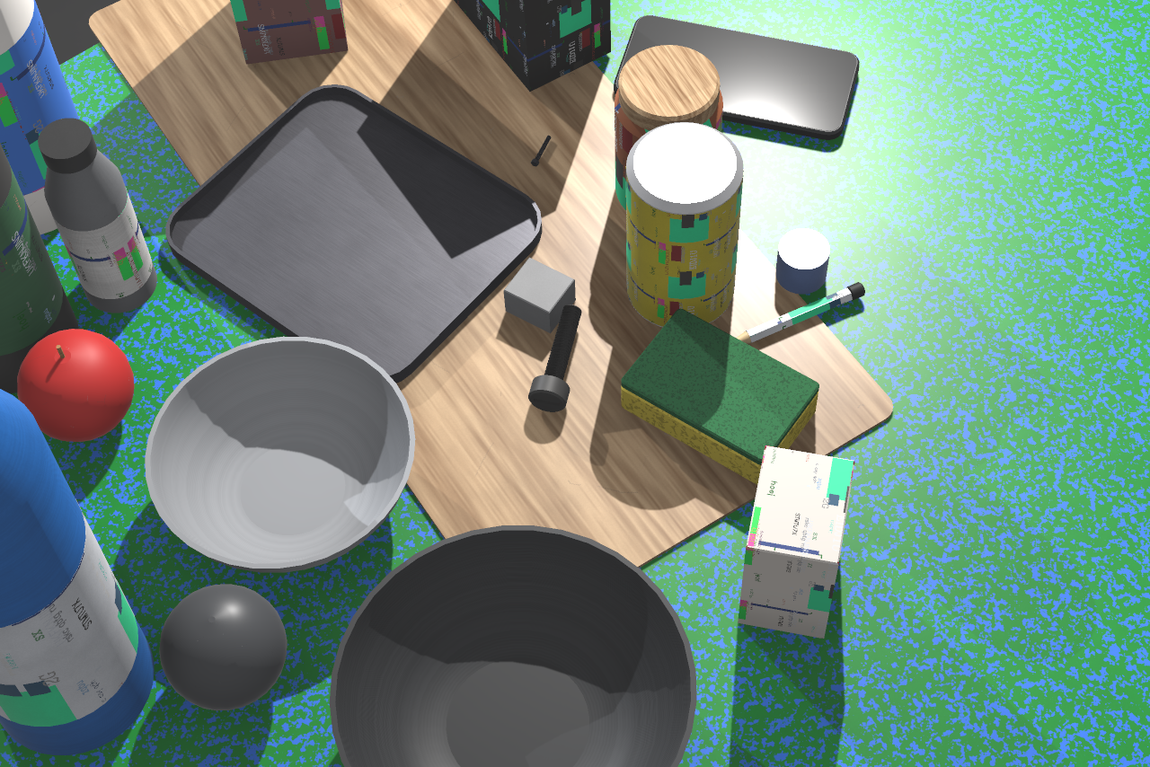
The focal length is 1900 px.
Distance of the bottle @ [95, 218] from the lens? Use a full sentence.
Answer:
From the lens, the bottle @ [95, 218] is about 109.2 cm away.
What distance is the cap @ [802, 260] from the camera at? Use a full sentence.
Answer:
From the viewpoint of this photo, the cap @ [802, 260] is 114.2 cm away.
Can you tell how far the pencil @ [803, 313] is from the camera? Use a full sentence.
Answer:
Seen from the camera, the pencil @ [803, 313] lies at a depth of 114.2 cm.
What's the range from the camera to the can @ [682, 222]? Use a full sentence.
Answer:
The estimated depth of the can @ [682, 222] from the camera is 105.4 cm.
